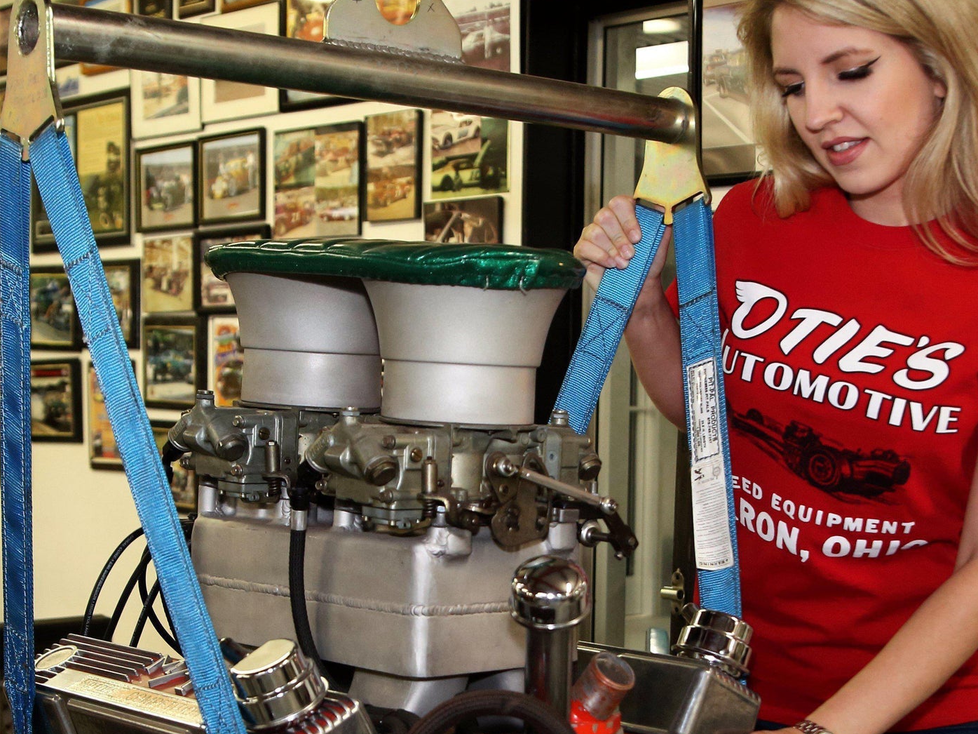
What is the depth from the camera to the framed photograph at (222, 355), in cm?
536.3
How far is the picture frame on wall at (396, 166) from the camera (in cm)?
452.7
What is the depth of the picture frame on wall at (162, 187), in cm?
551.6
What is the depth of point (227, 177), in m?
5.180
